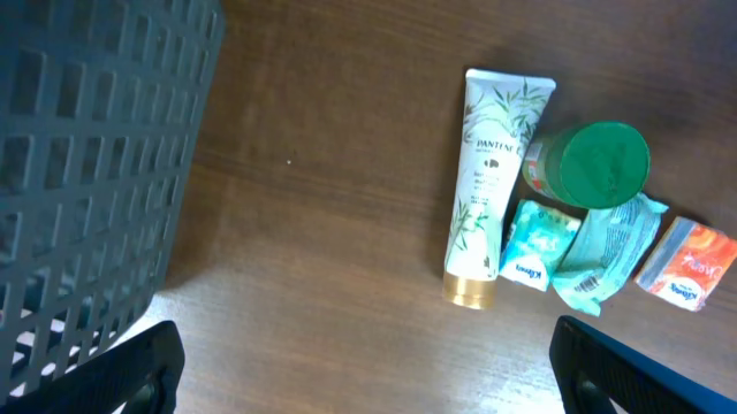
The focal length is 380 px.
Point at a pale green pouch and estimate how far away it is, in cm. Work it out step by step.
Pixel: (617, 231)
Edge pixels: (573, 308), (639, 194)
Span in the image = √((639 − 573)² + (308 − 194)²) = 132 px
Real span ≈ 12.1 cm
Distance from the camera = focal length × real span ÷ span in the image = 380 × 12.1 ÷ 132 = 34.8 cm
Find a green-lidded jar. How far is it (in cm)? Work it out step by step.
Pixel: (587, 162)
Edge pixels: (586, 125), (586, 207)
Span in the image = 207 − 125 = 82 px
Real span ≈ 6.0 cm
Distance from the camera = focal length × real span ÷ span in the image = 380 × 6.0 ÷ 82 = 27.8 cm
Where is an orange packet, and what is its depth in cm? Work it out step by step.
Pixel: (692, 258)
Edge pixels: (665, 299), (710, 229)
Span in the image = √((710 − 665)² + (299 − 229)²) = 83 px
Real span ≈ 7.4 cm
Distance from the camera = focal length × real span ÷ span in the image = 380 × 7.4 ÷ 83 = 33.9 cm
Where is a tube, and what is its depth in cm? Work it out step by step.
Pixel: (508, 98)
Edge pixels: (481, 308), (511, 75)
Span in the image = √((511 − 481)² + (308 − 75)²) = 235 px
Real span ≈ 21.1 cm
Distance from the camera = focal length × real span ÷ span in the image = 380 × 21.1 ÷ 235 = 34.1 cm
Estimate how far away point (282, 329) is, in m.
0.395
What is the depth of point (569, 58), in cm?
34.1
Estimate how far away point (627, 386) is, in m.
0.068
